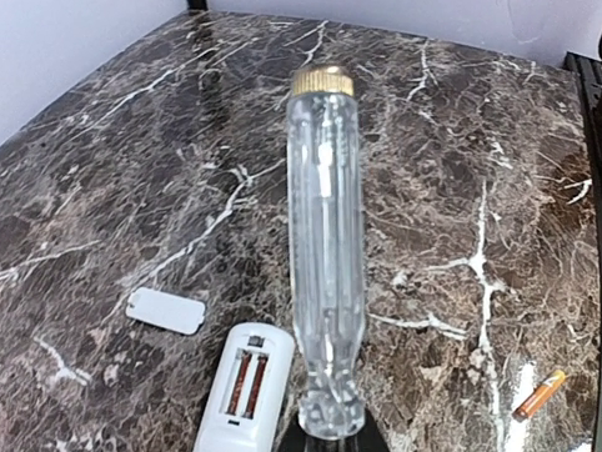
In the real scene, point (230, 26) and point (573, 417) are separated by 0.705 m, point to point.
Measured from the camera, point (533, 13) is 0.564 m away.
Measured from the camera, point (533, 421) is 0.234 m away.
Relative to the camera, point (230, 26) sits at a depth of 0.662 m.
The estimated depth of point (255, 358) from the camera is 0.264 m.
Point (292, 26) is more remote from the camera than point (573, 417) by 0.413 m.
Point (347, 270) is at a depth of 0.081 m.
